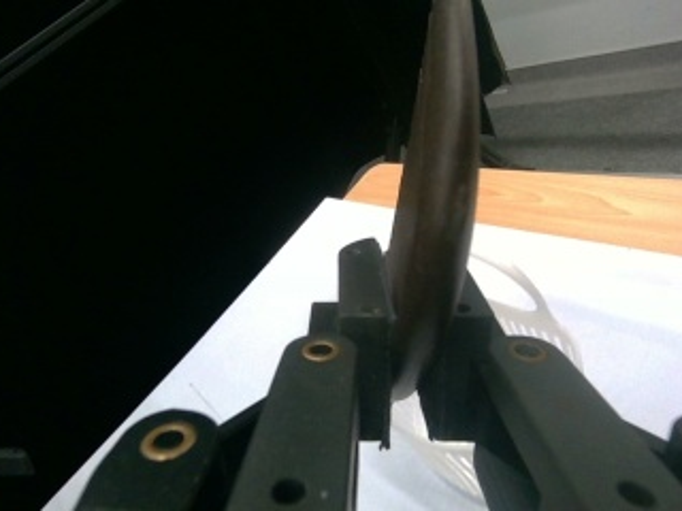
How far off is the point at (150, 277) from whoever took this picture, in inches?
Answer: The depth is 47.7 in.
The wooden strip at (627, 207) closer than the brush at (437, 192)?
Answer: no
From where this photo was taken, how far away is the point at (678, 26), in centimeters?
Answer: The camera is 137.5 cm from the point at (678, 26).
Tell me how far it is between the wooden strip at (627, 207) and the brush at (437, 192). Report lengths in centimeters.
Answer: Approximately 40.9 cm.
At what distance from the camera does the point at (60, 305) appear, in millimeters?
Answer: It's about 1096 mm away.
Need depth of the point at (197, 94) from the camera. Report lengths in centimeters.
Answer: Looks like 119.7 cm.
